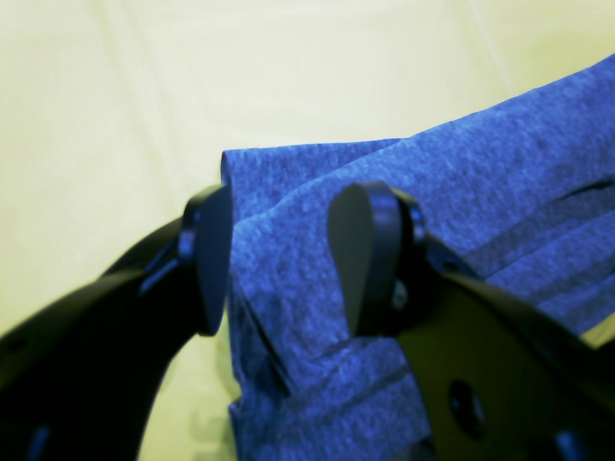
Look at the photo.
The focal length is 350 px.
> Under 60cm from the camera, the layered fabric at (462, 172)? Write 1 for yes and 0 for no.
1
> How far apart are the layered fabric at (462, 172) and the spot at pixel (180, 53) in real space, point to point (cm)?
20.9cm.
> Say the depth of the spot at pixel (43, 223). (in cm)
19.6cm.
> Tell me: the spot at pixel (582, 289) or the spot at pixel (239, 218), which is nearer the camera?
The spot at pixel (239, 218).
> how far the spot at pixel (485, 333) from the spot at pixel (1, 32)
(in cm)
29.8cm.
